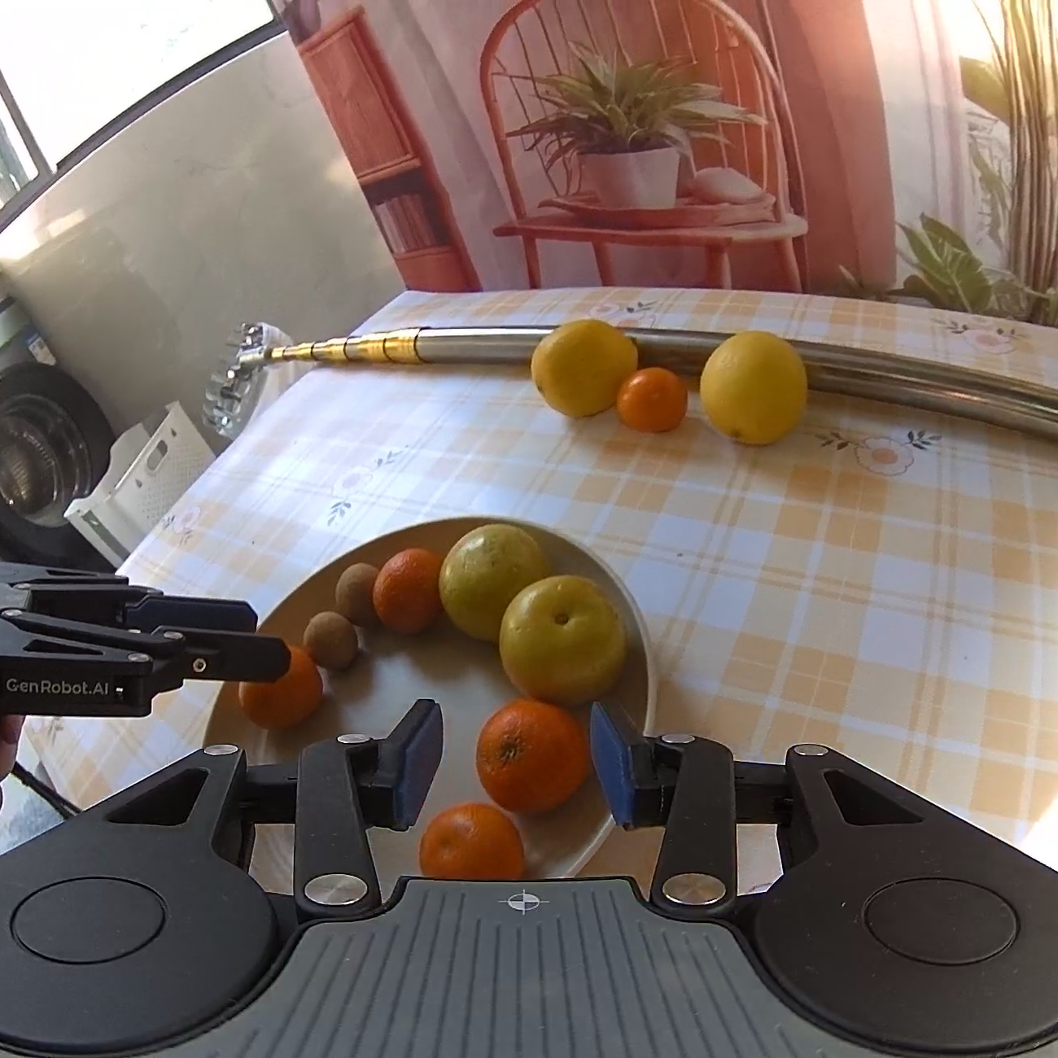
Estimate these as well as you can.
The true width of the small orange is 0.04 m.
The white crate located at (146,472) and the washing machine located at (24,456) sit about 0.51 m from each other.
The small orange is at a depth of 0.31 m.
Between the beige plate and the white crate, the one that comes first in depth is the beige plate.
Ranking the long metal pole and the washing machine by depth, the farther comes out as the washing machine.
